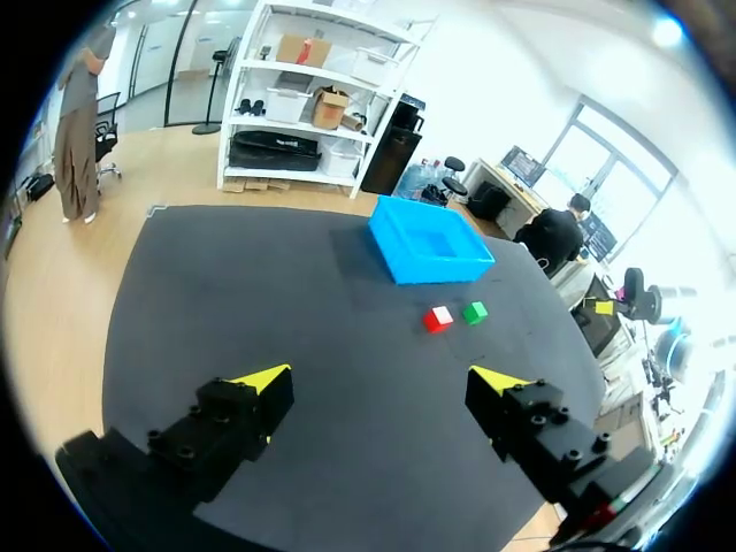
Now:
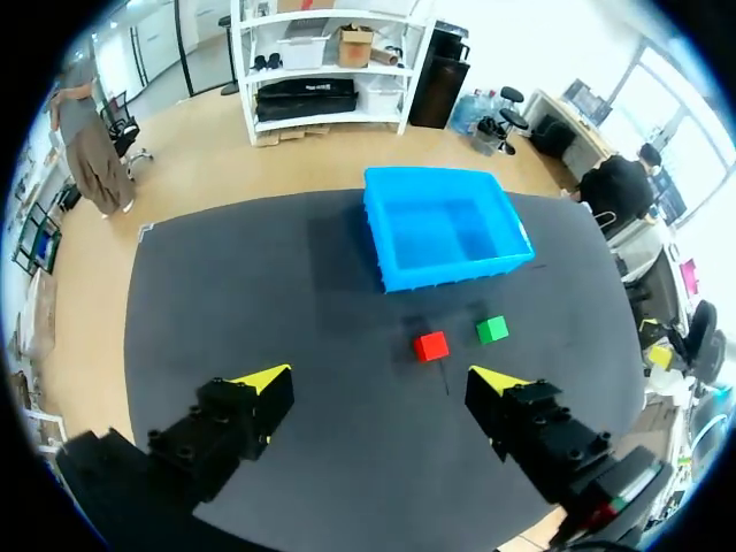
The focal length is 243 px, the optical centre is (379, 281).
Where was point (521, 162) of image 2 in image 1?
hidden
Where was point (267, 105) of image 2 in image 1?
[241, 150]
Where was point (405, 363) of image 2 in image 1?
[421, 334]
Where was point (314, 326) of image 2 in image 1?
[345, 302]
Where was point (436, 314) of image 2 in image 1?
[434, 301]
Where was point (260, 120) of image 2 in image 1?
[230, 164]
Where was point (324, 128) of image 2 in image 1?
[285, 184]
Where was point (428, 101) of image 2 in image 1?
[379, 169]
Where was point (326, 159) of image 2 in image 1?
hidden
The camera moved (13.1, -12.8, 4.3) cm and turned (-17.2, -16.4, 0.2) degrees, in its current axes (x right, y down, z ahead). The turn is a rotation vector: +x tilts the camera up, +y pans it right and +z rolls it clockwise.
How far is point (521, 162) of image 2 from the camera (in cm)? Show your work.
Same point in image 1: hidden, so can't triangulate
Estimated depth: about 178.0 cm
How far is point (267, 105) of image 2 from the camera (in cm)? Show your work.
Same point in image 1: (241, 150)
Lens distortion: too large to triangulate
Estimated depth: about 116.2 cm
